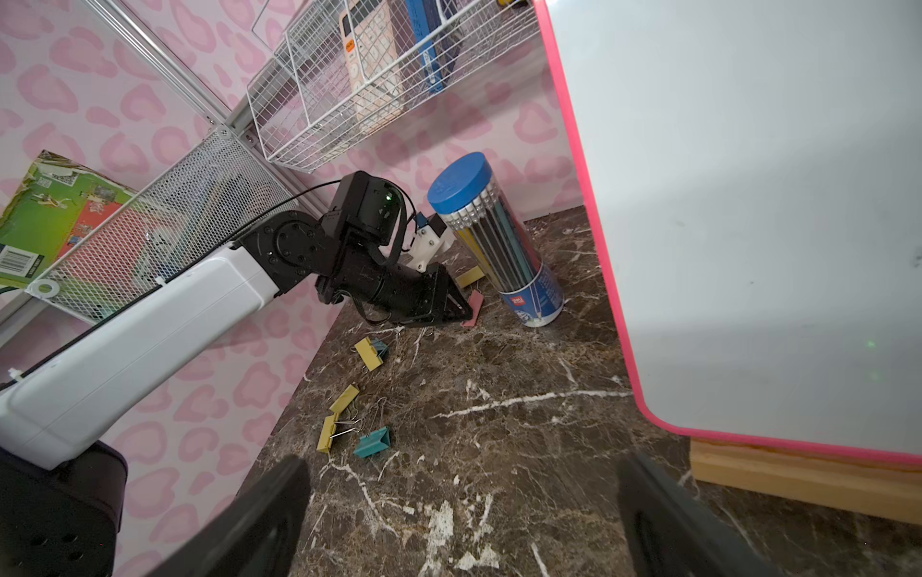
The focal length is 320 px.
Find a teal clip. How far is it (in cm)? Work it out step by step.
Pixel: (376, 441)
Opposite edges: (354, 450), (389, 436)
Size in pixels = sqrt((389 - 354)^2 + (450 - 436)^2) = 38 px
True size: about 5.5 cm
Depth = focal length * true size / size in pixels = 320 * 5.5 / 38 = 46.3 cm
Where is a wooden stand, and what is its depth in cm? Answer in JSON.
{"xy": [821, 483], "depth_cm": 17.0}
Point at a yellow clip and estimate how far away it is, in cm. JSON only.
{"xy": [370, 355], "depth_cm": 54.6}
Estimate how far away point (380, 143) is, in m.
0.599
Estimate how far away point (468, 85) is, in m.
0.465
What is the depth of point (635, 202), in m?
0.173
